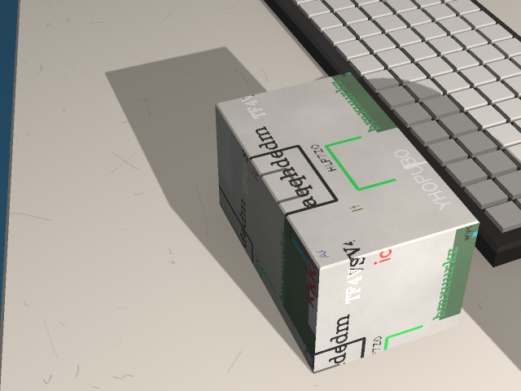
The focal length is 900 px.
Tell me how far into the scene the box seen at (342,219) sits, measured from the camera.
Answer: About 14.9 inches.
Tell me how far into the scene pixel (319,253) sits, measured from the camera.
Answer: About 14.3 inches.
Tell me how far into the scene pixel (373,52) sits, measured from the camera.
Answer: About 22.6 inches.
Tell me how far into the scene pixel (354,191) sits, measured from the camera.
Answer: About 15.4 inches.
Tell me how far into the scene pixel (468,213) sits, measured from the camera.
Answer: About 15.0 inches.
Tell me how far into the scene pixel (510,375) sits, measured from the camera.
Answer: About 15.8 inches.
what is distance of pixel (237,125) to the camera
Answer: About 16.9 inches.
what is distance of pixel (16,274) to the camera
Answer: About 17.7 inches.
